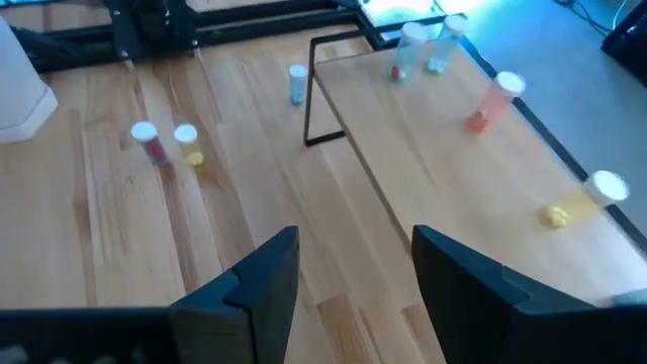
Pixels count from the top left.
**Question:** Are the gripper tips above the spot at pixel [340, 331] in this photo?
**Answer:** Yes.

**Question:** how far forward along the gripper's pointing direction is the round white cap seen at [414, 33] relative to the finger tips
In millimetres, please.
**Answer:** 268 millimetres.

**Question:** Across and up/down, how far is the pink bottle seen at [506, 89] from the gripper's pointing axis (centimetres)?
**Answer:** 14.9 centimetres right, then 3.1 centimetres up.

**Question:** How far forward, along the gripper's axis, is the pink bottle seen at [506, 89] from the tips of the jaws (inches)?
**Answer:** 8.2 inches.

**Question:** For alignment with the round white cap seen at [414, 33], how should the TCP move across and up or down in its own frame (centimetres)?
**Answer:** 7.6 centimetres right, then 8.0 centimetres up.

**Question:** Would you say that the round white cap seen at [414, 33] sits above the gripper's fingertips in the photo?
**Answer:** Yes.

